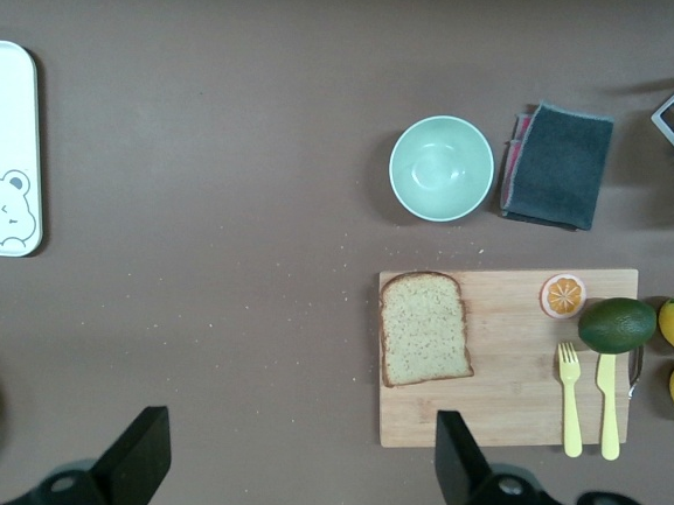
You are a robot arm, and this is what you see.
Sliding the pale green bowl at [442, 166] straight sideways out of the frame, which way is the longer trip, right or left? left
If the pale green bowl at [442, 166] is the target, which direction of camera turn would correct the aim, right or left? right
